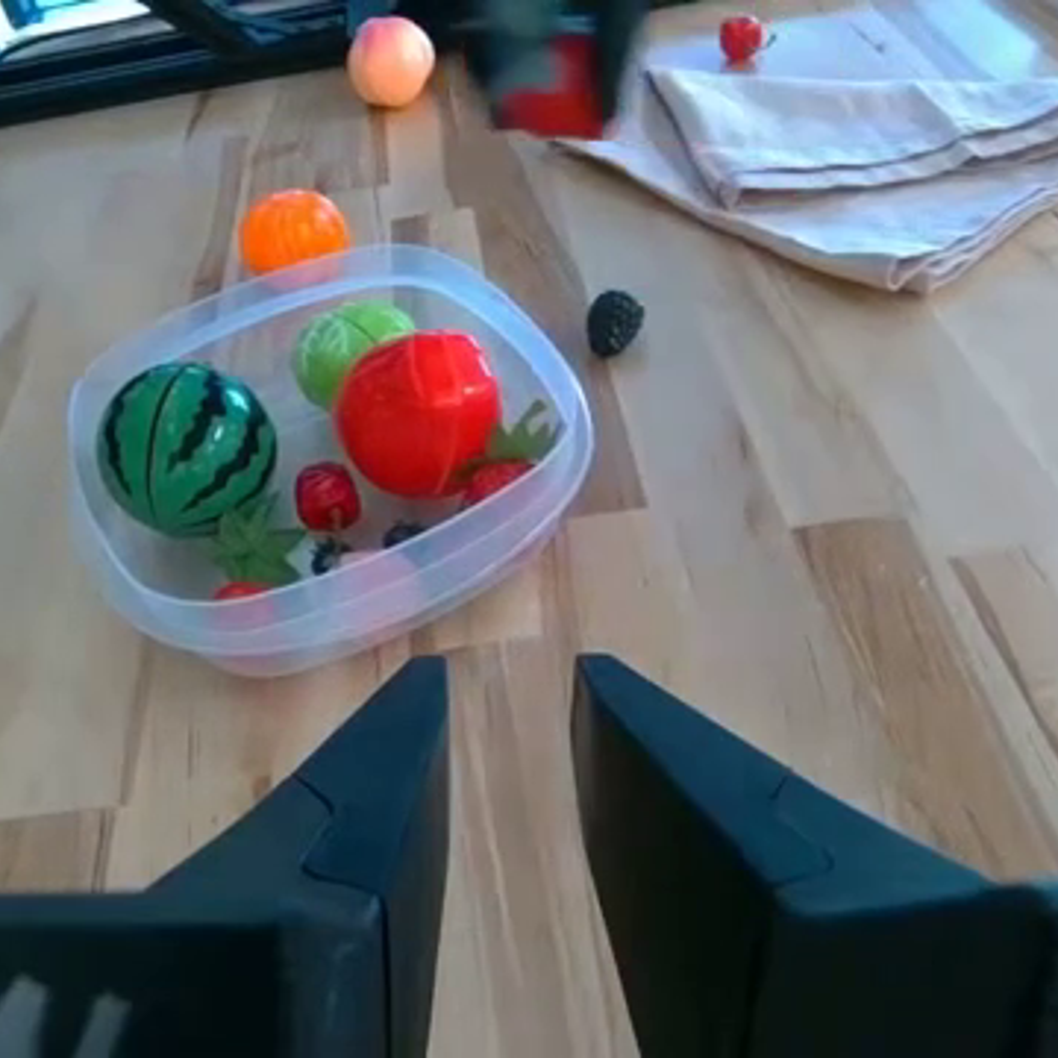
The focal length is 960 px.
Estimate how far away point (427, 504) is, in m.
0.339
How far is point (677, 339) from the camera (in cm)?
39.3
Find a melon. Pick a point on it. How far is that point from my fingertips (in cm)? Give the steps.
Where the fingertips would meet: at (527, 698), depth ~ 10.9 cm
Melon: at (189, 442), depth ~ 30.3 cm
Ahead = object depth - fingertip depth = 30.3 - 10.9 = 19.4 cm
Right of the fingertips ~ -8.9 cm
Down from the fingertips ~ -4.8 cm
Straight-line distance = sqrt(ahead**2 + right**2 + down**2) = sqrt(19.4**2 + (-8.9)**2 + (-4.8)**2) = 21.9 cm
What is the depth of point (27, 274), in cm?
51.0
